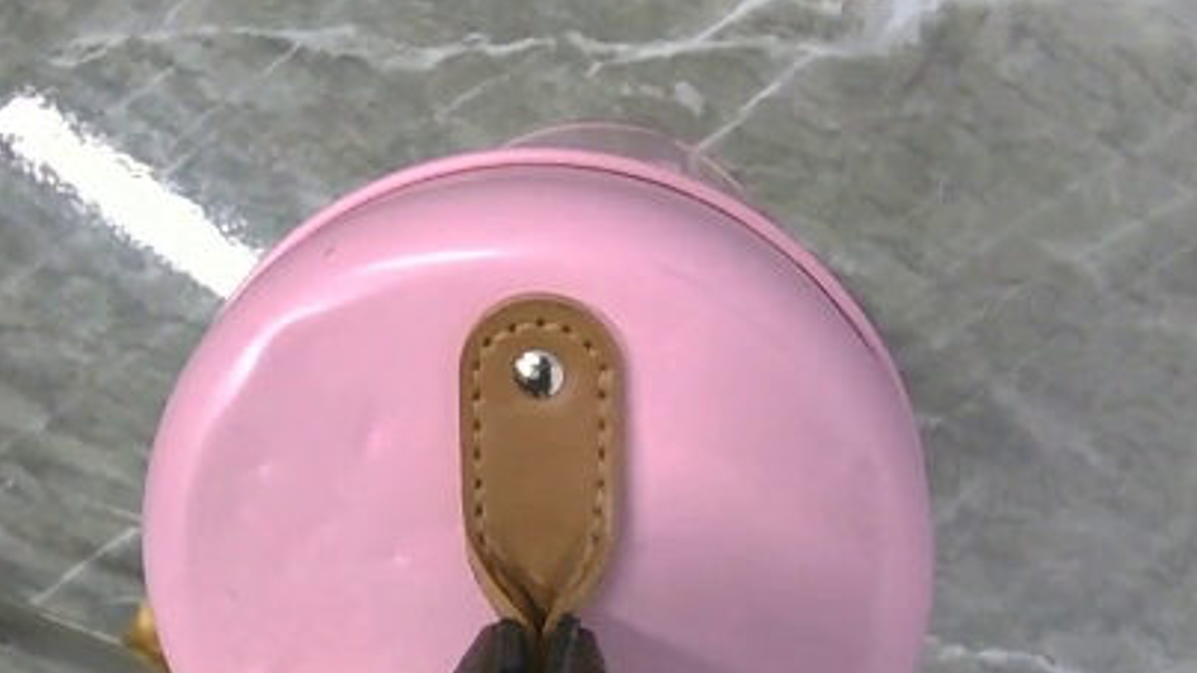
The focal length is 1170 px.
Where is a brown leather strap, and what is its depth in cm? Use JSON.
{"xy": [540, 372], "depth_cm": 14.0}
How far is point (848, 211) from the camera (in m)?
0.30
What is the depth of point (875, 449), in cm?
14.1
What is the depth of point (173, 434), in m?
0.15
